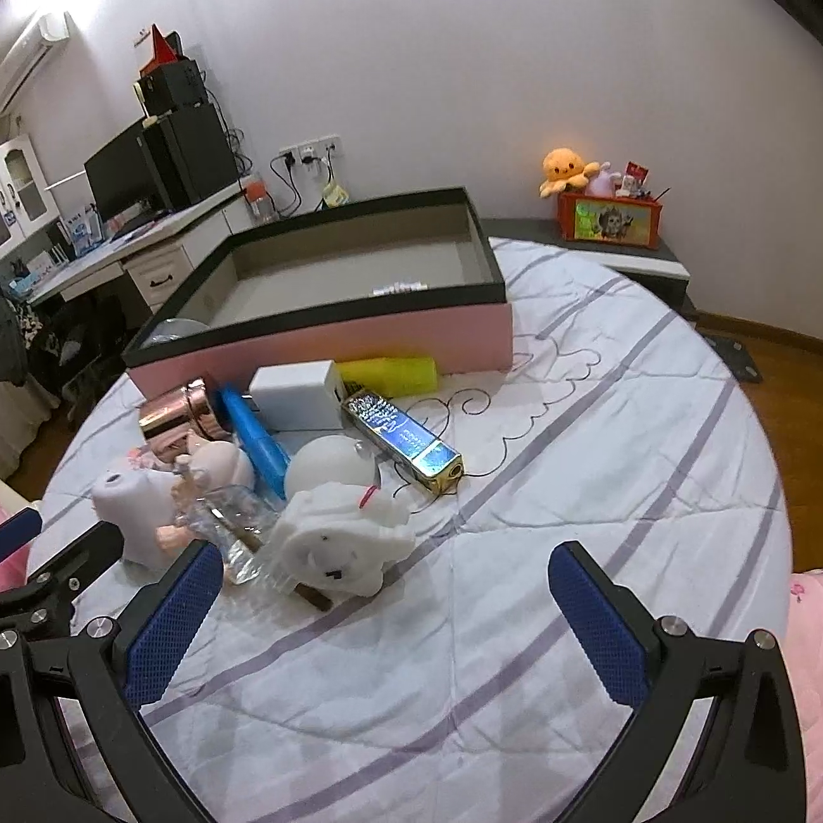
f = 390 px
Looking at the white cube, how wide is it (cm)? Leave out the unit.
5.5
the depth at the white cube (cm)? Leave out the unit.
21.1
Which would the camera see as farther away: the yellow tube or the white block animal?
yellow tube
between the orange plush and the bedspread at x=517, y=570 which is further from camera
orange plush
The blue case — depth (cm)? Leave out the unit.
20.8
